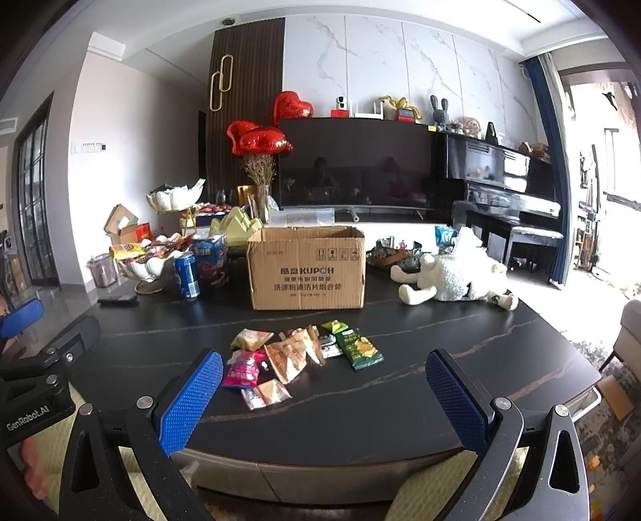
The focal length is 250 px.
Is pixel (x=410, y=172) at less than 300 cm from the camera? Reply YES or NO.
YES

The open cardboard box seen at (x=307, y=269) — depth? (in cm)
47.1 cm

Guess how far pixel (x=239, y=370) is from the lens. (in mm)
315 mm

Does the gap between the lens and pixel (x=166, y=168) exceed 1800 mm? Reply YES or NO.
YES

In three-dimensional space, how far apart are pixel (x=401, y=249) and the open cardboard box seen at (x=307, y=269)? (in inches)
13.8 in

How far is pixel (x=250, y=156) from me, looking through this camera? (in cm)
158.2 cm

